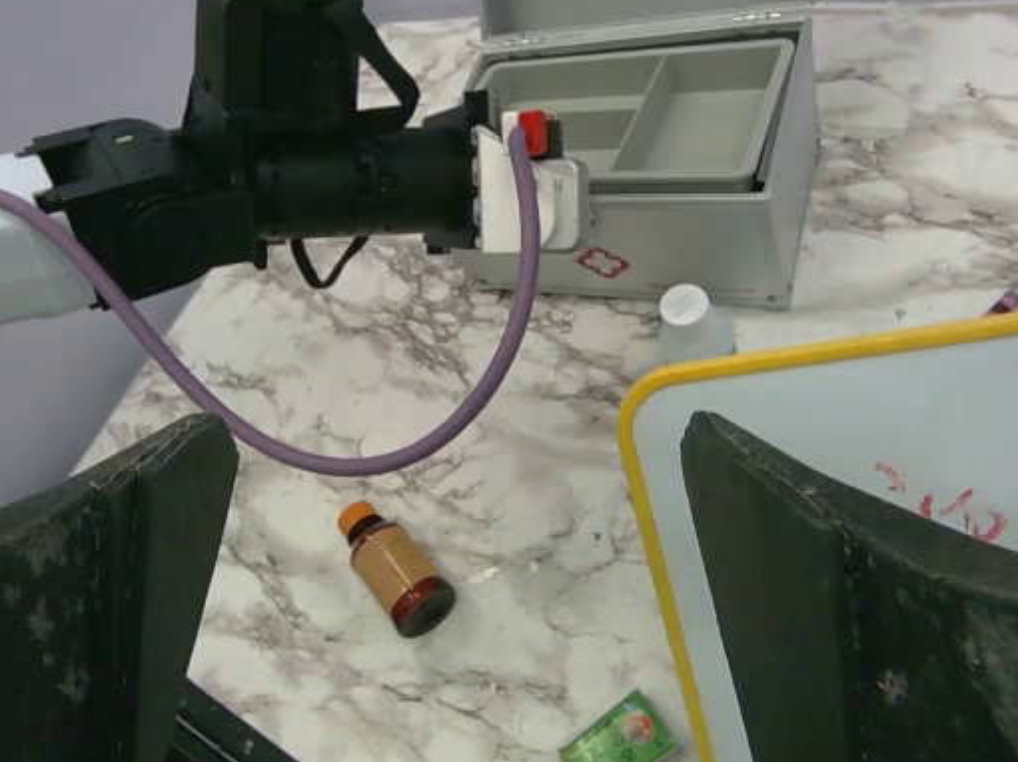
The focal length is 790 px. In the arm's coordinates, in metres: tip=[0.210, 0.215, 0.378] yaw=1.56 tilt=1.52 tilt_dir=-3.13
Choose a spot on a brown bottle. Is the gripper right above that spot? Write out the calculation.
Brown bottle: pixel (390, 565)
Spot straight below the gripper: (695, 693)
Offset right in the picture ≈ -0.196 m
Offset up in the picture ≈ 0.114 m
Picture right, in the arm's axes = (cos(yaw), sin(yaw)) = (cos(1.56), sin(1.56)) = (0.011, 1.000)
Picture up, in the arm's axes = (-sin(yaw), cos(yaw)) = (-1.000, 0.011)
Move = offset right × picture right + offset up × picture up = -0.196 × (0.011, 1.000) + 0.114 × (-1.000, 0.011) = (-0.116, -0.195) m
Target = tip + move = (0.210, 0.215) + (-0.116, -0.195) = (0.094, 0.020) m
Length of the move = √((-0.116)² + (-0.195)²) = 0.227 m
Lined up (within 0.02 m)? 0.227 ≥ 0.02, so no
